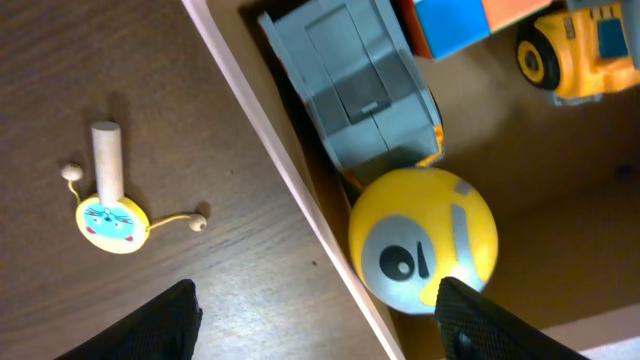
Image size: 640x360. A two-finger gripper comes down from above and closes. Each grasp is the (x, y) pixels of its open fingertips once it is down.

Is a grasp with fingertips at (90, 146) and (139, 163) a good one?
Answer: Yes

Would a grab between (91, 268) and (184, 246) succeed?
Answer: No

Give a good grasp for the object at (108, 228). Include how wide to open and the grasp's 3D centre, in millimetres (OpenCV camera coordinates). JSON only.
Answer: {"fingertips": [[59, 206], [156, 191]], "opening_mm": 81, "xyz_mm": [-155, 14, 234]}

